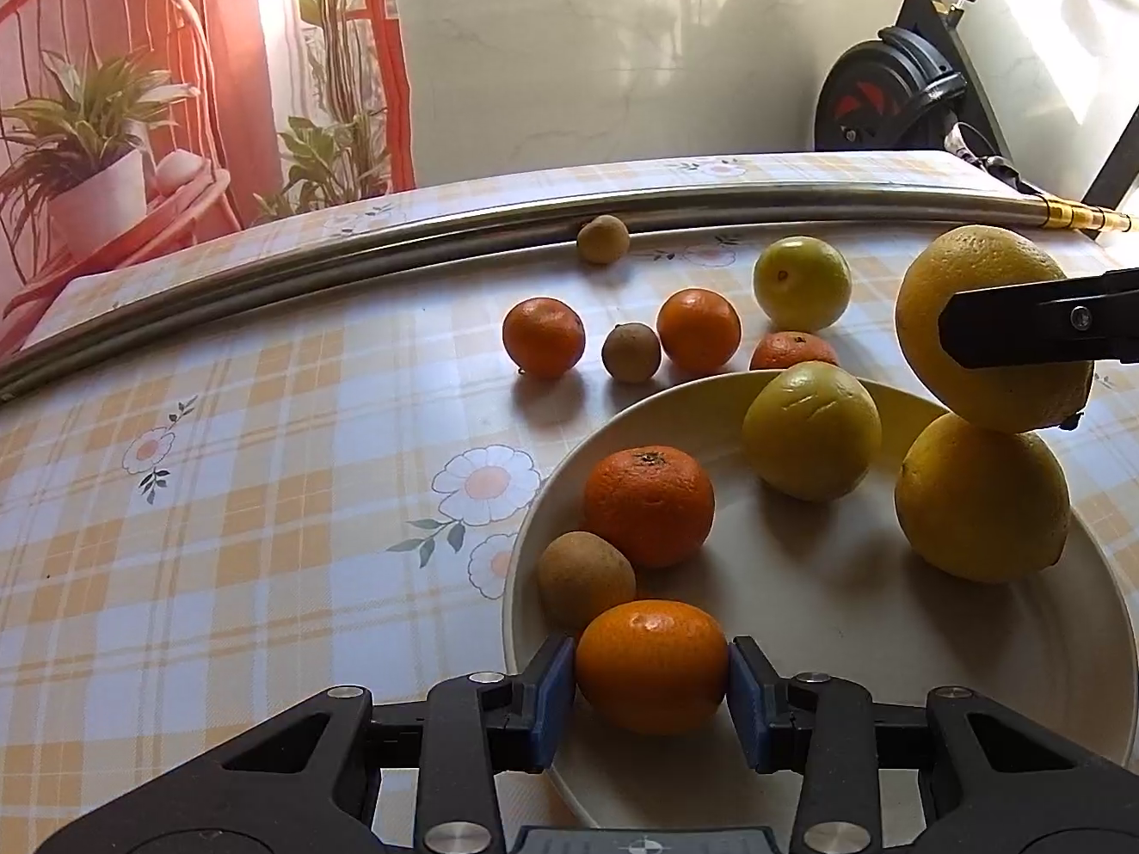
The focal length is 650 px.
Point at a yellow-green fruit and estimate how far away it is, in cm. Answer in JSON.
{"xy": [813, 431], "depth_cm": 20.0}
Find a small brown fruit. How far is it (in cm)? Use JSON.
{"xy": [585, 578], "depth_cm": 16.9}
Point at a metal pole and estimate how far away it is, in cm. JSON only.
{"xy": [489, 219], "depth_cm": 33.0}
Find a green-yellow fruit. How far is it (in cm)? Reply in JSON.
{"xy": [801, 283], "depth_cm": 27.9}
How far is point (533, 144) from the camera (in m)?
1.26
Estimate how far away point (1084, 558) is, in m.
0.18
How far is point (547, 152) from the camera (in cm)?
128.8
